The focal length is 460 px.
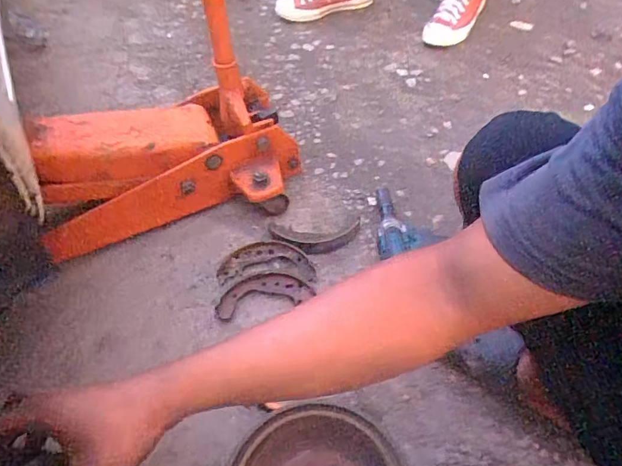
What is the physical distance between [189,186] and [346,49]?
583 millimetres

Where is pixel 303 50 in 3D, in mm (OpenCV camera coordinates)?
(-19, -487, 1231)

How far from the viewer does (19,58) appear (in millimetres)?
1117

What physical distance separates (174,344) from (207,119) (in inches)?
16.31

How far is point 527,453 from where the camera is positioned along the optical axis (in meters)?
0.64

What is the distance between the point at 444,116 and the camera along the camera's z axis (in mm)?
1042

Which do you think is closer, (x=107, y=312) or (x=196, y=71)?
(x=107, y=312)

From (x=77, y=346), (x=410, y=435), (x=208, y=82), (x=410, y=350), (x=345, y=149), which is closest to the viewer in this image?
(x=410, y=350)

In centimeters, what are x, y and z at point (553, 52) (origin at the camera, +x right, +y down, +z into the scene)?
(57.9, -43.1, 109.5)

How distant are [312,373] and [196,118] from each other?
644 mm

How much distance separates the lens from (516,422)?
65.4 centimetres

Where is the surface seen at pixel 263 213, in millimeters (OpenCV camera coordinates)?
(-89, -36, 871)

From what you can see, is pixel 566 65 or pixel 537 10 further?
pixel 537 10

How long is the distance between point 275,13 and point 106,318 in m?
0.96

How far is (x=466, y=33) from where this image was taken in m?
1.15

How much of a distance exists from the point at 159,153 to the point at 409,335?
23.60 inches

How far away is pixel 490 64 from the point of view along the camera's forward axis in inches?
43.72

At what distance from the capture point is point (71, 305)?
74.4 centimetres

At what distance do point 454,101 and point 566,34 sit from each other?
0.34 metres

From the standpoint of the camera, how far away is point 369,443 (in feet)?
2.11

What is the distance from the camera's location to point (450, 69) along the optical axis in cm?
111.1

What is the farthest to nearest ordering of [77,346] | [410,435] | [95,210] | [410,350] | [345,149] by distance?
[345,149] → [95,210] → [77,346] → [410,435] → [410,350]

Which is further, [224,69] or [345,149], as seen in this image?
[345,149]
